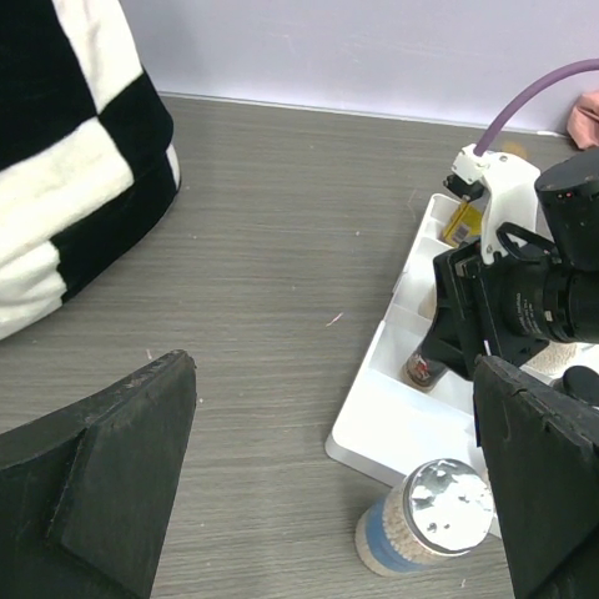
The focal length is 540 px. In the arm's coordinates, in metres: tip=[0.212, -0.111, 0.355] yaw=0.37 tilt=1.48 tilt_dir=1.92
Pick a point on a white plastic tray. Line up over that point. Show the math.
White plastic tray: pixel (402, 427)
Going straight down, the gripper lands at: (238, 563)
Gap right in the image ≈ 0.140 m
Gap up in the image ≈ 0.124 m
Image right, in the arm's axes = (cos(yaw), sin(yaw)) = (cos(0.37), sin(0.37)) = (0.932, 0.362)
Image up, in the arm's axes = (-sin(yaw), cos(yaw)) = (-0.362, 0.932)
Move = gap right · image right + gap up · image up = 0.140 · (0.932, 0.362) + 0.124 · (-0.362, 0.932) = (0.086, 0.166) m
New position = tip + move = (0.212, -0.111) + (0.086, 0.166) = (0.298, 0.055) m
Length of the move = √(0.086² + 0.166²) = 0.187 m
Already lined up (within 0.02 m)? 0.187 ≥ 0.02, so no
